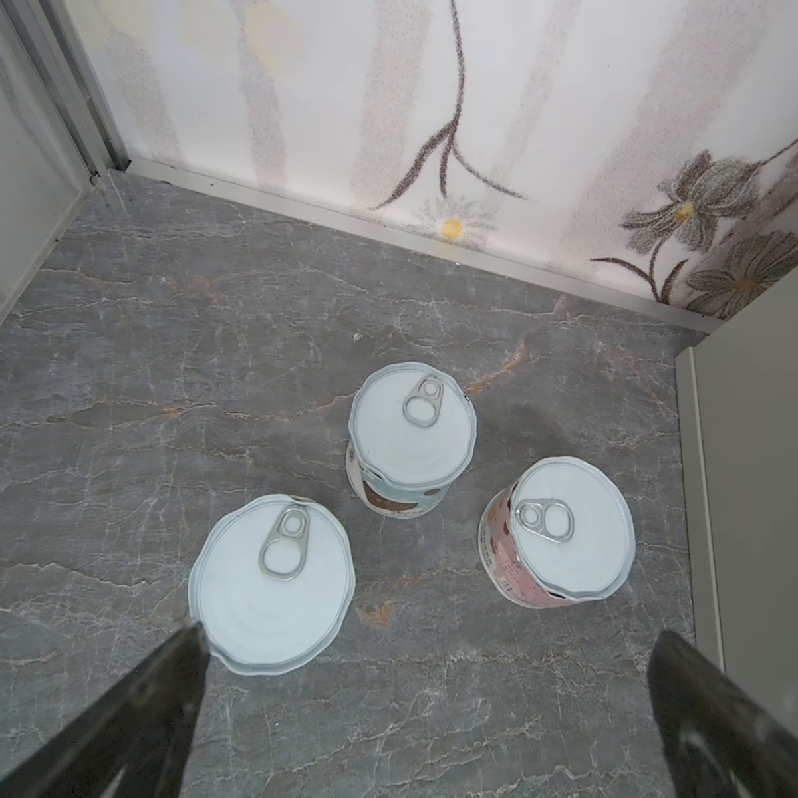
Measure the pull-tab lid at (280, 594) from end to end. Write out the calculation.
Physical size ≈ 7.3 cm
Opposite edges: (232, 512), (316, 654)
Size in pixels = √((316 − 232)² + (654 − 512)²) = 165 px
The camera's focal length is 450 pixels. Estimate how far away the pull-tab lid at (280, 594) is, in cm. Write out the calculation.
Distance = focal length × physical size ÷ size in pixels = 450 × 7.3 ÷ 165 = 19.9 cm
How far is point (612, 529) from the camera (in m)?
0.25
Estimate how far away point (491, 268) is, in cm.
40.4
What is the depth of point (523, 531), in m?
0.24
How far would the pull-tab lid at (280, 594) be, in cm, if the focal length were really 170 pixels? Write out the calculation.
Distance = focal length × physical size ÷ size in pixels = 170 × 7.3 ÷ 165 = 7.5 cm
